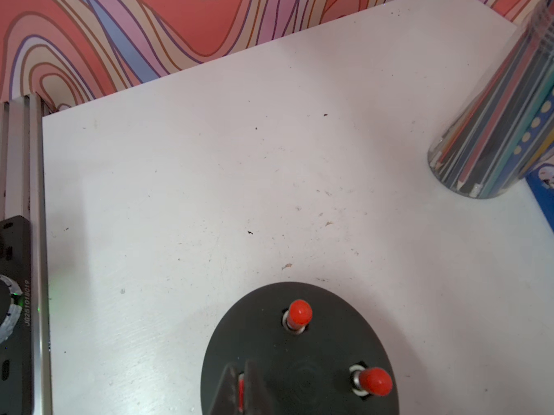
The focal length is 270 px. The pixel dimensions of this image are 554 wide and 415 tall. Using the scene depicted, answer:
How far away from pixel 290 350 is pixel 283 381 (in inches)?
0.53

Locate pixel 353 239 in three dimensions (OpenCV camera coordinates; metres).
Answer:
(0.076, 0.032, 0.296)

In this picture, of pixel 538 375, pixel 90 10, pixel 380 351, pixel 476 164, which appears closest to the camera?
pixel 380 351

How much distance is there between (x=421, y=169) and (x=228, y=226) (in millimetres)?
234

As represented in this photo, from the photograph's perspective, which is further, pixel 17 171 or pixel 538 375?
pixel 17 171

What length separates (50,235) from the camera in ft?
0.911

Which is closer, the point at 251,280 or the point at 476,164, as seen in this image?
the point at 251,280

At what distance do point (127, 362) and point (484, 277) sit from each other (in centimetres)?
34.1

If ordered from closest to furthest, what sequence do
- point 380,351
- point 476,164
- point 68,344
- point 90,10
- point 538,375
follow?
point 380,351 < point 68,344 < point 538,375 < point 476,164 < point 90,10

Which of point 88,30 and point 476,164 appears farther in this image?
point 88,30

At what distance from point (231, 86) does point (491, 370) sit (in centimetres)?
41.2

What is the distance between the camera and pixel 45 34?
349 mm

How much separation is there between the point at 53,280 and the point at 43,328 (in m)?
0.045

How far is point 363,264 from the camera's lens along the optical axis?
284 mm

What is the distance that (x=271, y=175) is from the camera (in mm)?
330

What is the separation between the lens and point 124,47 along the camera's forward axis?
0.408m

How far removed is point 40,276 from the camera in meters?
0.251

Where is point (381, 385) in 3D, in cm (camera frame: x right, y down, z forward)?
(4.1, 6.7, 11.3)

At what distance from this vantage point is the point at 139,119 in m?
0.366

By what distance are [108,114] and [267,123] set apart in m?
0.227

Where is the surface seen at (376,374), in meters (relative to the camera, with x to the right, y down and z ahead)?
(0.040, 0.064, 0.116)

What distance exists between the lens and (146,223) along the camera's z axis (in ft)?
0.952

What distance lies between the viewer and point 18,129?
34.8 cm
